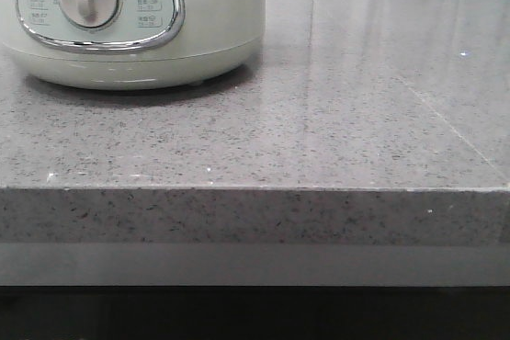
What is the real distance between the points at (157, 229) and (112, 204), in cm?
3.0
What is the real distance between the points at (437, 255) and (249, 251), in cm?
12.3
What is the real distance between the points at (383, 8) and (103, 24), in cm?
68.4
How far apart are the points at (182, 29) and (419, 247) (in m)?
0.220
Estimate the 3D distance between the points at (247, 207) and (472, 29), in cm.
78.9
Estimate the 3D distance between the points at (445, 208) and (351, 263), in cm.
7.3
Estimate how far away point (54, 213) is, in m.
0.258
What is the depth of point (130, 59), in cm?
33.0
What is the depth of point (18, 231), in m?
0.264
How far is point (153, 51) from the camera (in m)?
0.332
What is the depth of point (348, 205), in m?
0.255
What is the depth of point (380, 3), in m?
0.856
